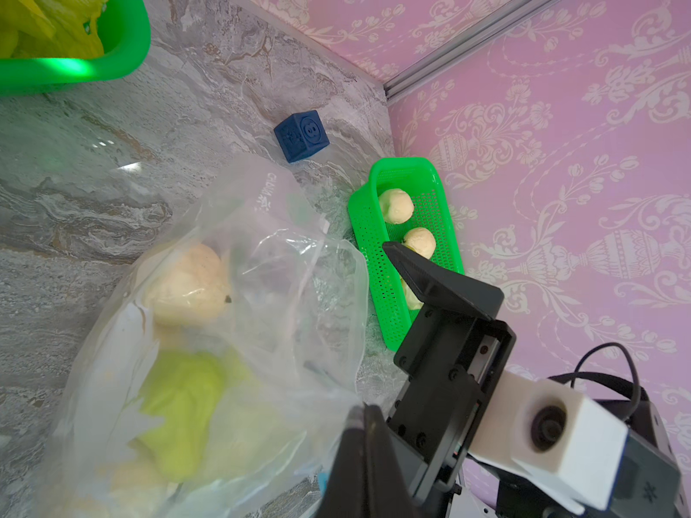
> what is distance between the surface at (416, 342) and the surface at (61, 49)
370 mm.
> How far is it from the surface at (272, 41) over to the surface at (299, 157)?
197 mm.
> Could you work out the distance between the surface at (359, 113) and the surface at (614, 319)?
628 mm.
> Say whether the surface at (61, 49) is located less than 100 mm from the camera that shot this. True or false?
False.
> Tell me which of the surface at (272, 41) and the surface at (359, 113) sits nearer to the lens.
The surface at (272, 41).
